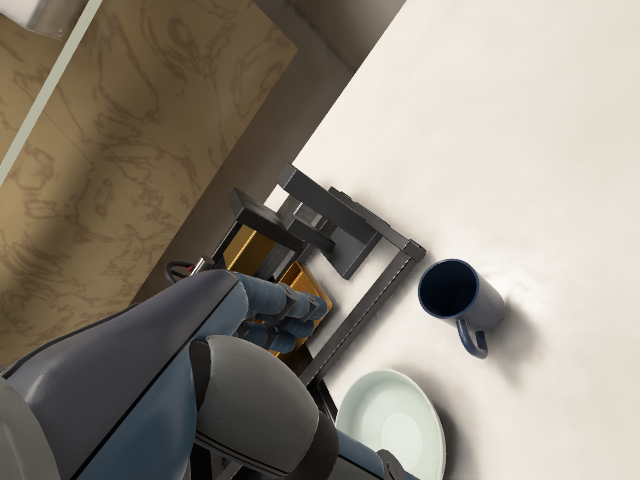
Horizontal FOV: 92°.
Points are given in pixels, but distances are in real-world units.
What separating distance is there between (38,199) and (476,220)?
2.20 m

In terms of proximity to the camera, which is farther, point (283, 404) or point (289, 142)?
point (289, 142)

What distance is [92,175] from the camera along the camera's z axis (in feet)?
5.77

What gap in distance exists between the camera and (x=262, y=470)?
2.99 inches

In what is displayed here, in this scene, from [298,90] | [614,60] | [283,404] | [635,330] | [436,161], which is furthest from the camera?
[298,90]

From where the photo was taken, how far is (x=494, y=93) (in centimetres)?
56.1

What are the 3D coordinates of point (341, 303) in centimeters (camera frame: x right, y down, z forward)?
(4.2, 12.5, 60.8)

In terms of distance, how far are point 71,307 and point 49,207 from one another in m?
0.70

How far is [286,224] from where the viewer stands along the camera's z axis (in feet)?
2.03

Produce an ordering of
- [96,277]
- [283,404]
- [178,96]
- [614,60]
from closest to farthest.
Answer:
[283,404]
[614,60]
[178,96]
[96,277]

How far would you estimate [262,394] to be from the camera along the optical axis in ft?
0.24

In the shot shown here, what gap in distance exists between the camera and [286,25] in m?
2.20

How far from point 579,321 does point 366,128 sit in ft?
2.15

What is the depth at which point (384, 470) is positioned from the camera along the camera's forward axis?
0.09 metres

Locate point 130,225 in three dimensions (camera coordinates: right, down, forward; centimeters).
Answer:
(-120.1, -9.2, 195.0)

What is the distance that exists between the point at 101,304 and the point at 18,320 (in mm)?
448

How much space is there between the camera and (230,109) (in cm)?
188.1

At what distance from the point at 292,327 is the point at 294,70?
2.56 metres

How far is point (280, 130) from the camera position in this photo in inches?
98.32

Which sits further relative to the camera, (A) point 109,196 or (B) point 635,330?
(A) point 109,196

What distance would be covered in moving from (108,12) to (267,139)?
3.931 ft

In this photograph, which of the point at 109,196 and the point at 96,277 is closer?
the point at 109,196

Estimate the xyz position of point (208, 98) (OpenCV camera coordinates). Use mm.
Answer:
(-657, -833, 1812)
